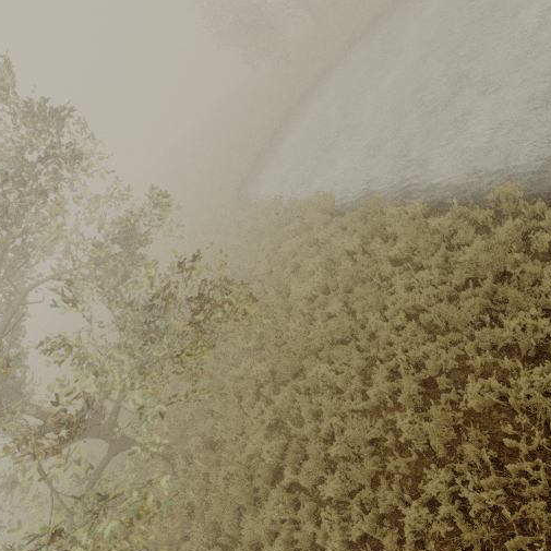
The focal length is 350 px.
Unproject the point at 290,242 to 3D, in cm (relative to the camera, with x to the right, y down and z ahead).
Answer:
(50, -108, 1193)

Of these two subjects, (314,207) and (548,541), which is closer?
(548,541)

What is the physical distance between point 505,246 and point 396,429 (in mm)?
3990

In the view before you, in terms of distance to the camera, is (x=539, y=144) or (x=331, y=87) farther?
(x=331, y=87)

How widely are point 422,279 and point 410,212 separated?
6.86ft

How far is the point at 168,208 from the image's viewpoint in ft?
34.8

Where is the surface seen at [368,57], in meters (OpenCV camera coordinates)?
(4.85, -11.43, 19.27)

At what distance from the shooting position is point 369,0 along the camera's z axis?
76.0 ft

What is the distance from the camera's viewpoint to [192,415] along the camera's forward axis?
10543mm

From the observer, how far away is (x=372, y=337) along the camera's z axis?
8133 mm

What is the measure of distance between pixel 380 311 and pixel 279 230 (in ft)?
19.2

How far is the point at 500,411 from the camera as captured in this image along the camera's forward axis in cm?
563

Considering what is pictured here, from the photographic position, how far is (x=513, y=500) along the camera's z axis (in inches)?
192

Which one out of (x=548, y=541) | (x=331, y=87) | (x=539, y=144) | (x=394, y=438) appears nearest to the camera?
(x=548, y=541)

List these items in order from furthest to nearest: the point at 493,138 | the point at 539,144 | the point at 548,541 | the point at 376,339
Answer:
the point at 493,138 > the point at 539,144 > the point at 376,339 > the point at 548,541

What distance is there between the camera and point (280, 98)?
2382 cm

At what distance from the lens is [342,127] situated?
16535 mm

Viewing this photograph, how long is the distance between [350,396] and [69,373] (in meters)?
19.5

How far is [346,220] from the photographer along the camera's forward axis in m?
11.0

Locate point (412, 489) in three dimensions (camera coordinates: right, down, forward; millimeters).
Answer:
(2303, 3599, 5732)

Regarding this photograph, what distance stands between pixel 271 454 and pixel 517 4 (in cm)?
1666

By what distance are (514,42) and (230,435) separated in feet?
48.7

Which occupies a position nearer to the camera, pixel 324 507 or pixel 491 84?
pixel 324 507
